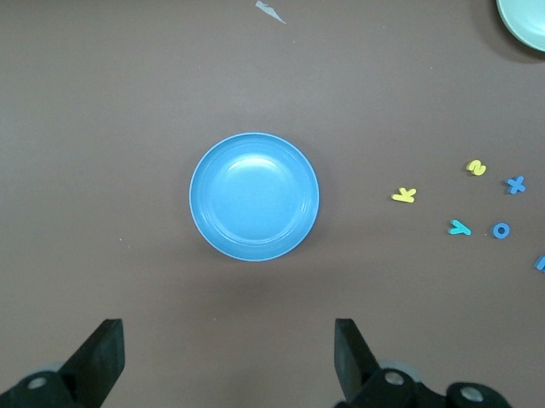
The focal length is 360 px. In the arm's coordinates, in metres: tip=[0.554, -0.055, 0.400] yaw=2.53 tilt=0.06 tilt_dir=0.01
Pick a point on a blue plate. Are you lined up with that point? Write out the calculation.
Blue plate: pixel (254, 192)
Spot straight below the gripper: (258, 200)
Error right in the picture ≈ -0.005 m
Error up in the picture ≈ 0.014 m
Picture right, in the arm's axes = (cos(yaw), sin(yaw)) = (cos(2.53), sin(2.53)) = (-0.819, 0.574)
Picture up, in the arm's axes = (-sin(yaw), cos(yaw)) = (-0.574, -0.819)
Move = error right · picture right + error up · picture up = -0.005 · (-0.819, 0.574) + 0.014 · (-0.574, -0.819) = (-0.004, -0.014) m
Target = tip + move = (0.554, -0.055) + (-0.004, -0.014) = (0.550, -0.069) m
Length of the move = √((-0.004)² + (-0.014)²) = 0.015 m
Lined up (within 0.02 m)? 0.015 < 0.02, so yes
